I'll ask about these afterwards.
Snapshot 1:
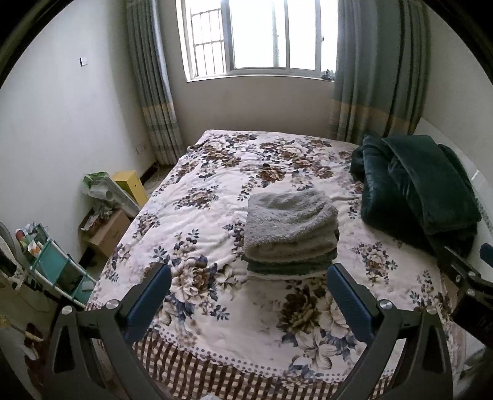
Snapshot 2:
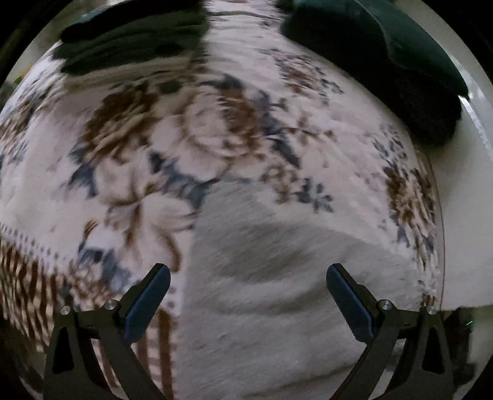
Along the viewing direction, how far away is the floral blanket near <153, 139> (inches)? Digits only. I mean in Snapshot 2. 9.3
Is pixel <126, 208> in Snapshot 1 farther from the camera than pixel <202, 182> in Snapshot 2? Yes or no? Yes.
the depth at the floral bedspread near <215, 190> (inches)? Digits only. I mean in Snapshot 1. 41.2
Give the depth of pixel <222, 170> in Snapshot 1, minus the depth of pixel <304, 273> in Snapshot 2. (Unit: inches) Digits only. 37.2
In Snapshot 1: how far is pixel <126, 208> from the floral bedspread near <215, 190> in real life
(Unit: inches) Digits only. 39.6
